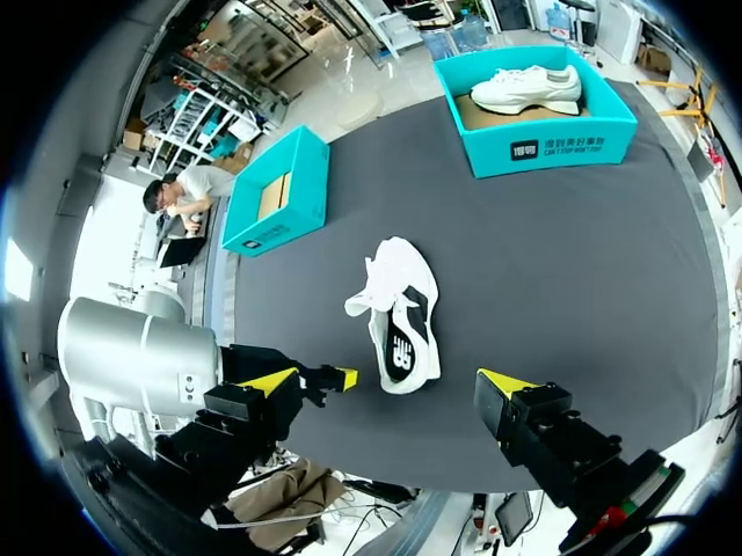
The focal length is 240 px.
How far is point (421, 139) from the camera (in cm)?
53.3
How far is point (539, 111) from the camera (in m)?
0.39
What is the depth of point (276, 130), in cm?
258.1
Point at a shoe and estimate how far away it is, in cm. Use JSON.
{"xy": [399, 312], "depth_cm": 39.2}
